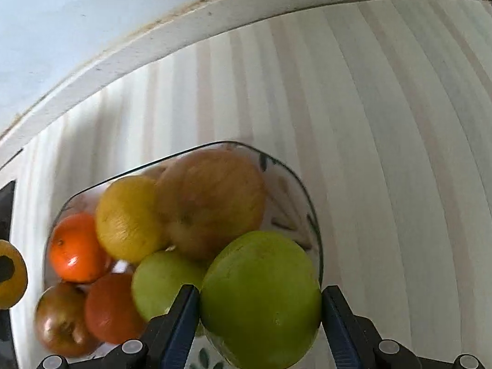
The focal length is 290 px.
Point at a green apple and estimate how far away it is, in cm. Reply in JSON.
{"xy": [260, 297], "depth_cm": 9.5}
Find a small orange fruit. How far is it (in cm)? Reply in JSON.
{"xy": [78, 258], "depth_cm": 19.2}
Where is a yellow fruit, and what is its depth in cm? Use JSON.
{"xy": [129, 226], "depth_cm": 16.4}
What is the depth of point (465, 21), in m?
0.18
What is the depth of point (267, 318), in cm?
9.3
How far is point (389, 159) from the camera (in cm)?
18.6
